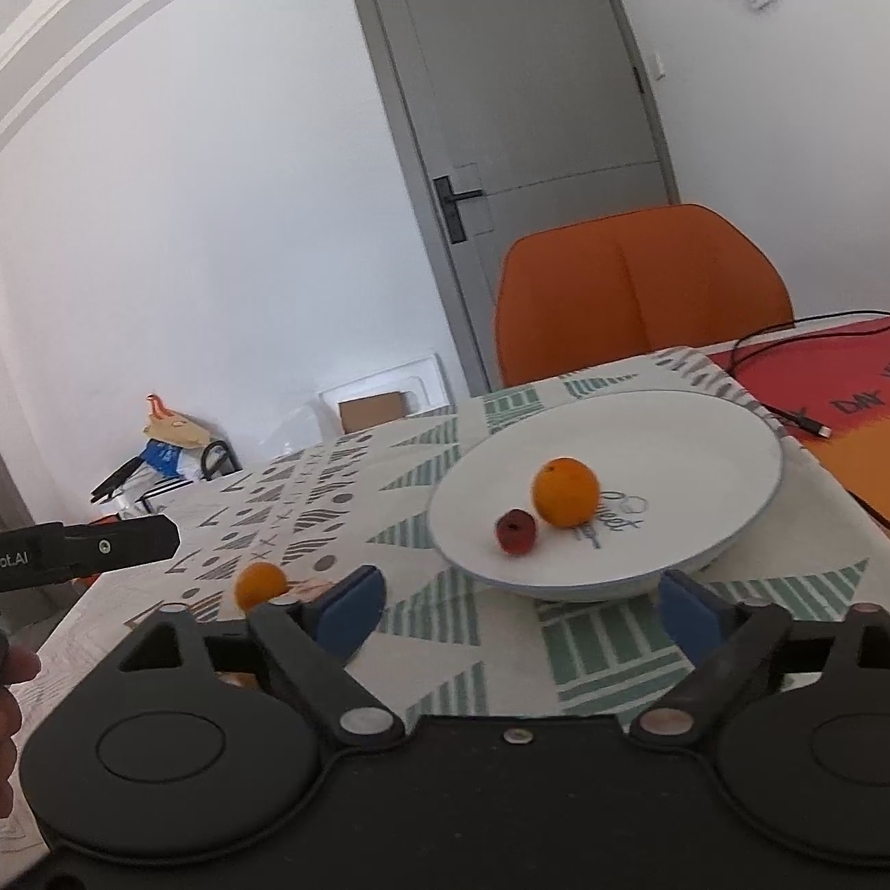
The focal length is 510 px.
With col = int(2 * x / width), which index would the white plate near (688, 467) get, column 0 or column 1?
A: column 0 B: column 1
-> B
To centre the white plate near (688, 467), which direction would be productive to pan, right or left?
A: left B: right
-> B
